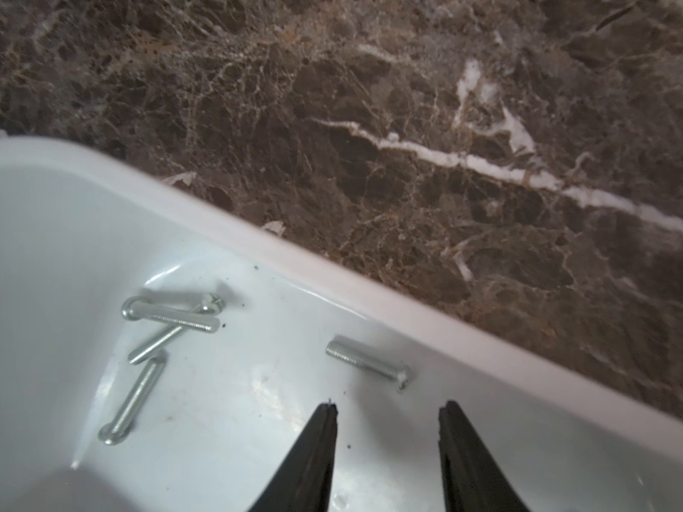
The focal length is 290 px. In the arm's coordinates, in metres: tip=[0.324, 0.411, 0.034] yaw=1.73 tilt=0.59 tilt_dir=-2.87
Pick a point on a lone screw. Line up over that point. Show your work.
Lone screw: pixel (369, 362)
Going straight down, the gripper lands at: (387, 403)
Error right in the image ≈ -0.007 m
Error up in the image ≈ 0.014 m
Image right, in the arm's axes = (cos(yaw), sin(yaw)) = (cos(1.73), sin(1.73)) = (-0.159, 0.987)
Image up, in the arm's axes = (-sin(yaw), cos(yaw)) = (-0.987, -0.159)
Move = error right · image right + error up · image up = -0.007 · (-0.159, 0.987) + 0.014 · (-0.987, -0.159) = (-0.013, -0.009) m
New position = tip + move = (0.324, 0.411) + (-0.013, -0.009) = (0.311, 0.402) m
Distance to move = √((-0.013)² + (-0.009)²) = 0.016 m
Lined up before the move (within 0.02 m)? 0.016 < 0.02, so yes
